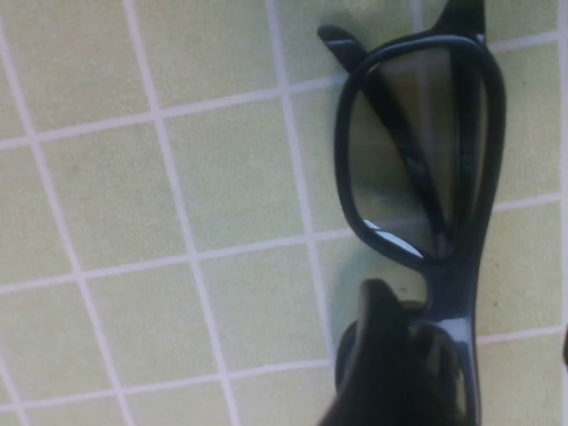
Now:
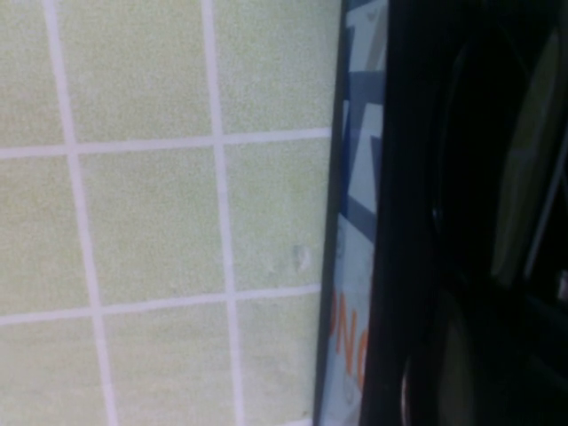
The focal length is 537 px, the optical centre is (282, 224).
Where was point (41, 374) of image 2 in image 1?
out of view
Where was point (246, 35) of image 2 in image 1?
out of view
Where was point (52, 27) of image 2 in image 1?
out of view
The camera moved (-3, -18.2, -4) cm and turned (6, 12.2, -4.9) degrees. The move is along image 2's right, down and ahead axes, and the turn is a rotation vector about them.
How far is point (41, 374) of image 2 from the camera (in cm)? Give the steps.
In image 1: out of view, so can't triangulate
Depth: about 16.1 cm
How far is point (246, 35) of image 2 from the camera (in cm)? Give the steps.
In image 1: out of view, so can't triangulate
Depth: about 14.6 cm
